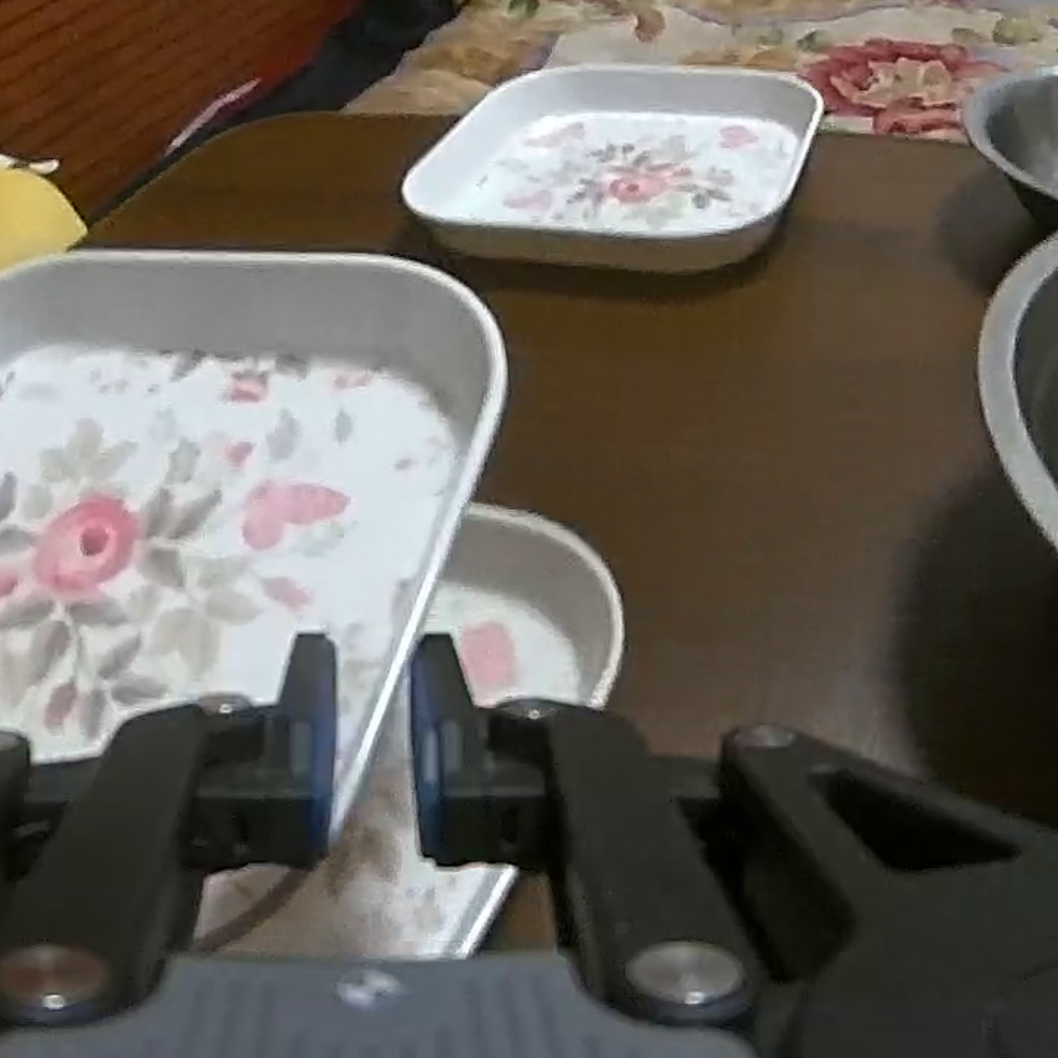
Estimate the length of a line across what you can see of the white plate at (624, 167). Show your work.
Physical size ≈ 15.2 cm
Edges: (418, 163), (801, 172)
Size in pixels = √((801 - 418)² + (172 - 163)²) = 383 px
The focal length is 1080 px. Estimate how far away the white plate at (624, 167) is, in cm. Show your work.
Depth = focal length · physical size / size in pixels = 1080 · 15.2 / 383 = 42.9 cm
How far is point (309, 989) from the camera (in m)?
0.057
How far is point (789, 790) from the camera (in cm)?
7.9
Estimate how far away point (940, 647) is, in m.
0.213
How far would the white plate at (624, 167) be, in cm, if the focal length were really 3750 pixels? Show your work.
Depth = focal length · physical size / size in pixels = 3750 · 15.2 / 383 = 148.8 cm
